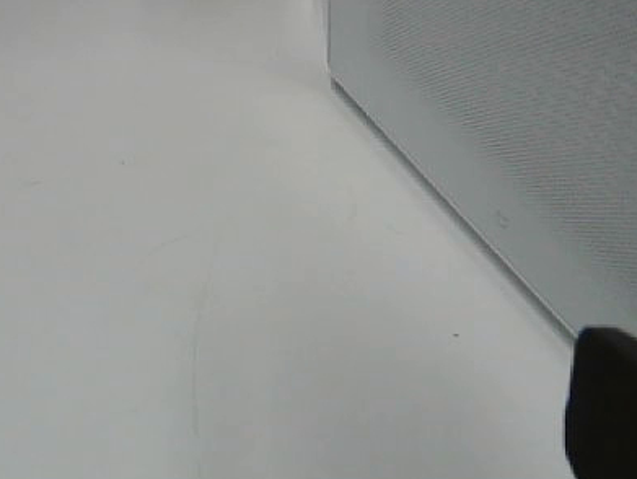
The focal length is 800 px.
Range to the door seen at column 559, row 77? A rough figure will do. Approximately 33 cm.
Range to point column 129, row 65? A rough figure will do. Approximately 55 cm.
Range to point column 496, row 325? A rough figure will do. Approximately 41 cm.
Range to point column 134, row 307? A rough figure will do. Approximately 42 cm.
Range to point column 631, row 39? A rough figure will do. Approximately 29 cm.
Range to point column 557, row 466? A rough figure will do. Approximately 36 cm.
